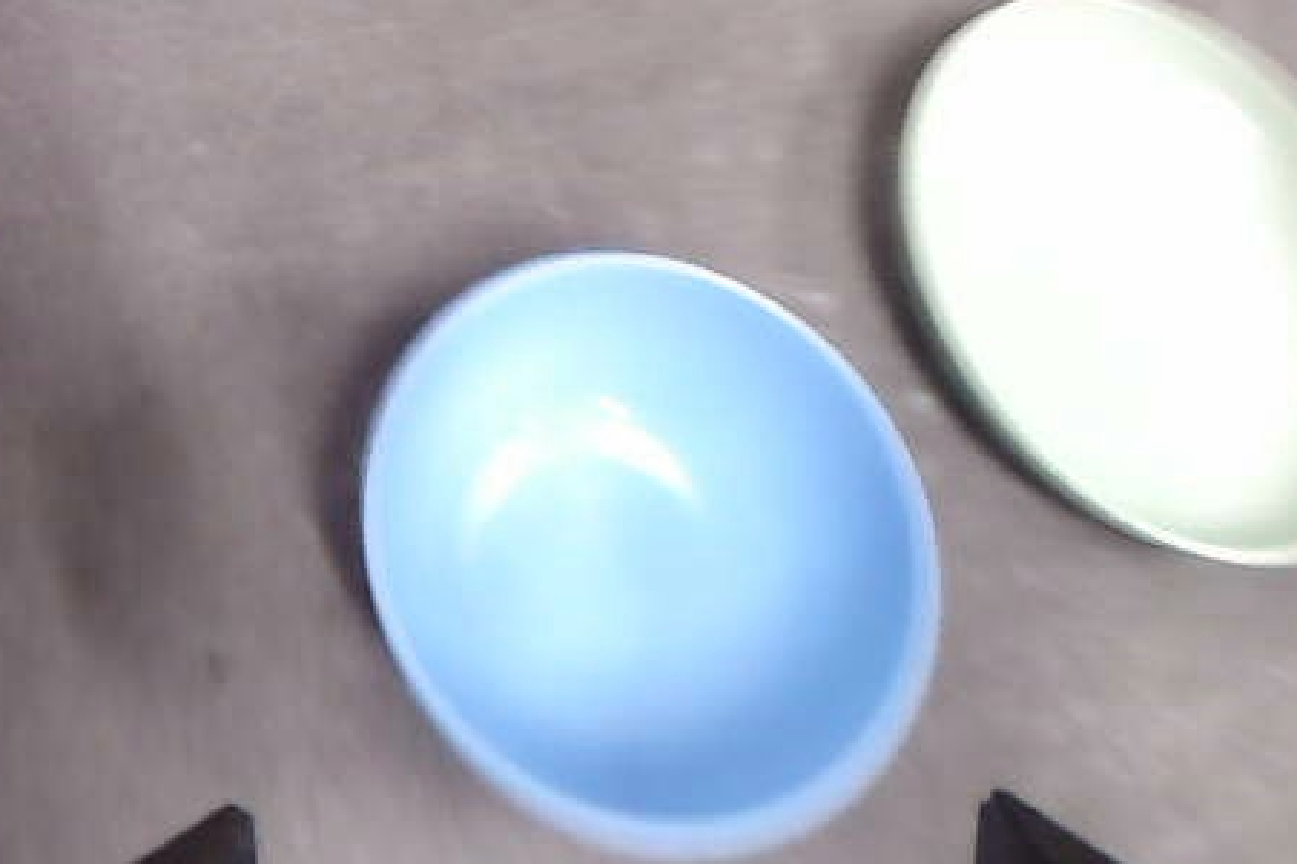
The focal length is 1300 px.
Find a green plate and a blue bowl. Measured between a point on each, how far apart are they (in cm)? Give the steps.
Green plate: pixel (1177, 294), depth ≈ 44.1 cm
Blue bowl: pixel (652, 549), depth ≈ 33.7 cm
Difference in the image plane ≈ 19.8 cm
Depth difference = 44.1 - 33.7 = 10.4 cm
Straight-line distance = √(difference in the image plane² + depth difference²) = √(19.8² + 10.4²) = 22.4 cm
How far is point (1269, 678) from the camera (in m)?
0.410
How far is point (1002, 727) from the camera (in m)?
0.371
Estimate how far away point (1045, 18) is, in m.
0.433
